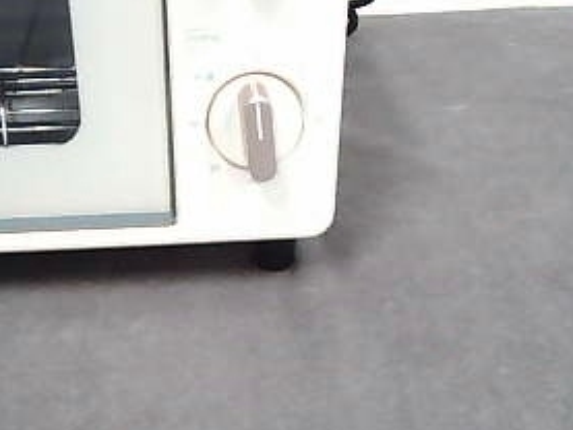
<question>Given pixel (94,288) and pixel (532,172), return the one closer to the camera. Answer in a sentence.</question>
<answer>Pixel (94,288) is nearer the lens.</answer>
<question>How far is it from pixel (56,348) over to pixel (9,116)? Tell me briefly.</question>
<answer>8.9 centimetres or so.</answer>
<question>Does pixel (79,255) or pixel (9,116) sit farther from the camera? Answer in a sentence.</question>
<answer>It would be pixel (79,255).</answer>
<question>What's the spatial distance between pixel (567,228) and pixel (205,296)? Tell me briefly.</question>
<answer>Around 18.2 centimetres, point to point.</answer>
